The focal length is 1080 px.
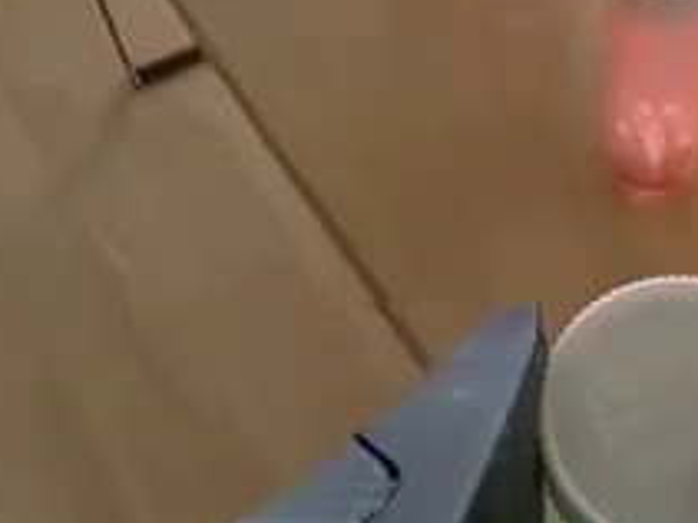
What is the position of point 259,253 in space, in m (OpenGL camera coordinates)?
(-0.032, 0.004, -0.426)

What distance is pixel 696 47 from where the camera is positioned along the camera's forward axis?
196 millimetres

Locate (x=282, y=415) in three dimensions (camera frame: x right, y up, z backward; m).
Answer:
(-0.020, -0.051, -0.383)

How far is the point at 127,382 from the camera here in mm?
401

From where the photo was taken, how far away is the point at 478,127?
0.25 meters

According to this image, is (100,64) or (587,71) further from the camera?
(100,64)

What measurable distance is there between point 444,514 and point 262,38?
228mm

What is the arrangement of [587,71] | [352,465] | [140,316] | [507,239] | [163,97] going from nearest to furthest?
[352,465] < [507,239] < [587,71] < [140,316] < [163,97]

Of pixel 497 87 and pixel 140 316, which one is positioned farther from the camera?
pixel 140 316

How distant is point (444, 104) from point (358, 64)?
0.085 ft

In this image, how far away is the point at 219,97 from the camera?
1.572 ft

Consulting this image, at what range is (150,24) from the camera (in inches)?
20.15

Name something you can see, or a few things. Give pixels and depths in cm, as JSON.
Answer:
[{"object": "pale green bottle", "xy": [656, 471], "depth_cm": 8.8}]

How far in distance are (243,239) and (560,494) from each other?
346 mm

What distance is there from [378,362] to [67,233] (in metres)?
0.14

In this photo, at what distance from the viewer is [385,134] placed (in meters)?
0.26

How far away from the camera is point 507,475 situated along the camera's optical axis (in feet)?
0.25

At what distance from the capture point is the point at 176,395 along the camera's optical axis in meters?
0.39
